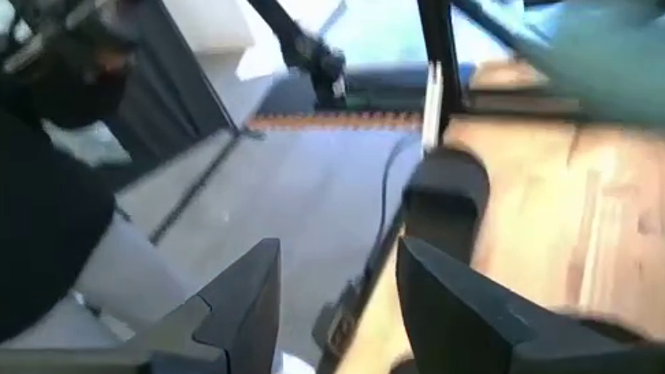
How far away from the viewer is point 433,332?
85 mm

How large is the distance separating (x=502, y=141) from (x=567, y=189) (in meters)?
0.125

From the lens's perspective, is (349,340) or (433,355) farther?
(349,340)

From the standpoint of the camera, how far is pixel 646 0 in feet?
2.464

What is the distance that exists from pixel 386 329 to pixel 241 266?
501 millimetres

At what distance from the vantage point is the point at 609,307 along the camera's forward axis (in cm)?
49.7

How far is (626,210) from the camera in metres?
0.567

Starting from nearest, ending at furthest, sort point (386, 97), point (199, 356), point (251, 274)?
point (199, 356) → point (251, 274) → point (386, 97)

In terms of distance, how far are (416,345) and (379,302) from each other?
1.646 ft

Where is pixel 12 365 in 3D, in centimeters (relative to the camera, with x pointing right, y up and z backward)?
(-2.5, -1.4, -3.3)

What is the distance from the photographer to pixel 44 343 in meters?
0.521

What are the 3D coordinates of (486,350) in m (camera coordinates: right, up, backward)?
(0.022, -0.024, -0.067)

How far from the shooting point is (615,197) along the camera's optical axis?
1.911 ft

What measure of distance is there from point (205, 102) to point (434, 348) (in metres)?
2.626

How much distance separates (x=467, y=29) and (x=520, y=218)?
27.9 cm

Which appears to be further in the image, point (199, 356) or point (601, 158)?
point (601, 158)

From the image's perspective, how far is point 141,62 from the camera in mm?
2243

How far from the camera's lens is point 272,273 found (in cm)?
8.8

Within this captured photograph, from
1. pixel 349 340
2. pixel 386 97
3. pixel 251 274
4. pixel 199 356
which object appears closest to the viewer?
pixel 199 356

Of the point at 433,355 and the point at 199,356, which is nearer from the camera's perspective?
the point at 199,356

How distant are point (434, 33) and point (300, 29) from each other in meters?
0.292

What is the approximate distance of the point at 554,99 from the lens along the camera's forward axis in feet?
2.293

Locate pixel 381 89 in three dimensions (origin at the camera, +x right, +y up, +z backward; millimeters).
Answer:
(95, 196, -900)
